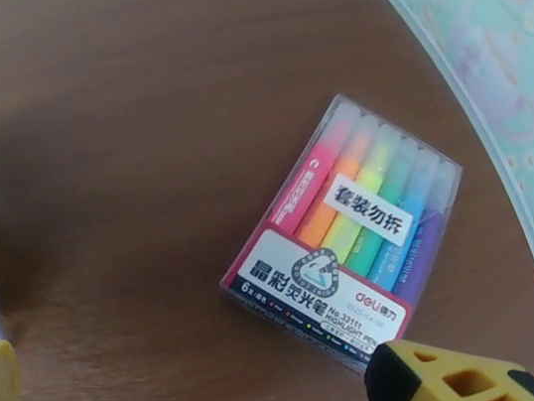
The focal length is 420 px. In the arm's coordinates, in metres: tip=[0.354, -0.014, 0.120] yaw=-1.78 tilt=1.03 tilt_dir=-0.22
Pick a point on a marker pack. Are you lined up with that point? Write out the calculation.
Marker pack: pixel (334, 263)
Spot straight below the gripper: (213, 372)
Offset right in the image ≈ 0.060 m
Offset up in the image ≈ 0.050 m
Image right, in the arm's axes = (cos(yaw), sin(yaw)) = (cos(-1.78), sin(-1.78)) = (-0.208, -0.978)
Image up, in the arm's axes = (-sin(yaw), cos(yaw)) = (0.978, -0.208)
Move = offset right · image right + offset up · image up = 0.060 · (-0.208, -0.978) + 0.050 · (0.978, -0.208) = (0.036, -0.069) m
Goal = tip + move = (0.354, -0.014) + (0.036, -0.069) = (0.390, -0.083) m
Length of the move = √(0.036² + (-0.069)²) = 0.078 m
Lined up (within 0.02 m)? 0.078 ≥ 0.02, so no
